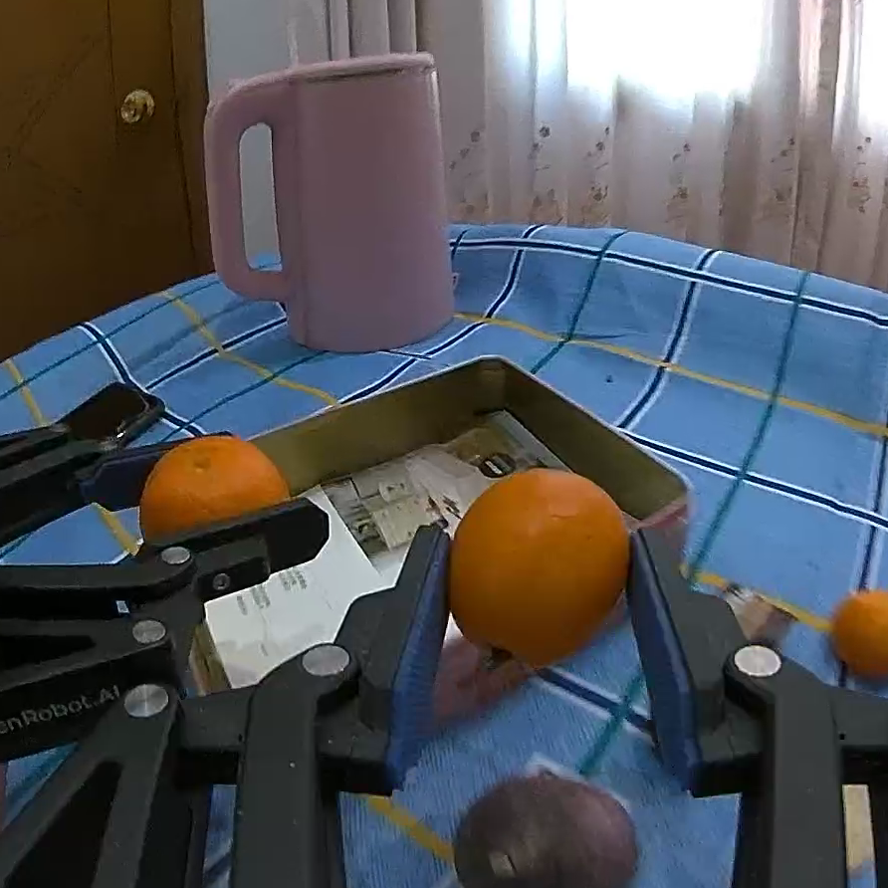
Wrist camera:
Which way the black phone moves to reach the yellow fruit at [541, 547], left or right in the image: right.
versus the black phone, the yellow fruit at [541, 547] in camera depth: closer
